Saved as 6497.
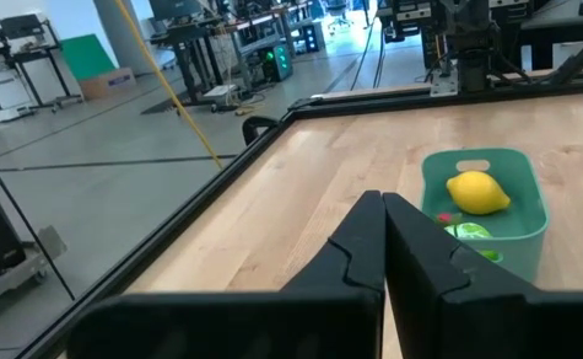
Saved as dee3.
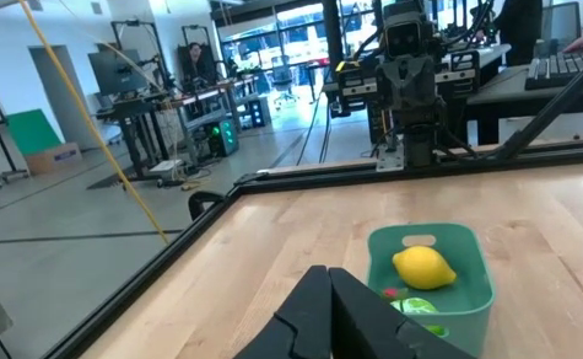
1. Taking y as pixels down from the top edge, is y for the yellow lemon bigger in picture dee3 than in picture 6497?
yes
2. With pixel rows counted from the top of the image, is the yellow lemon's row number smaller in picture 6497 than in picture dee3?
yes
